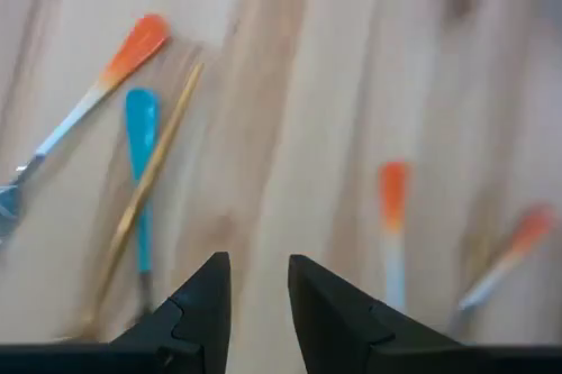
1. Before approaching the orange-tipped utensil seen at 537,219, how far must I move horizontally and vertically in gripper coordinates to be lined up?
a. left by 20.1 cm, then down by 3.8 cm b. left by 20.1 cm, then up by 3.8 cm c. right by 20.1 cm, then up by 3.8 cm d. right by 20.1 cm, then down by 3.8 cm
d
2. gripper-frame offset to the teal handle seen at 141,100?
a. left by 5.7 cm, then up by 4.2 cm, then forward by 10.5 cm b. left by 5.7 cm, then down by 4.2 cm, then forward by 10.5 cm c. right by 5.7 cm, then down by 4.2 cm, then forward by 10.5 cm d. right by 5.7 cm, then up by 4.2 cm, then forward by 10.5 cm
a
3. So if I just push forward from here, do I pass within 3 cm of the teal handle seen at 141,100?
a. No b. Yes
a
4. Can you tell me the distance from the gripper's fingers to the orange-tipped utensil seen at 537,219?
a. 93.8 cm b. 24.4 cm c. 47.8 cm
b
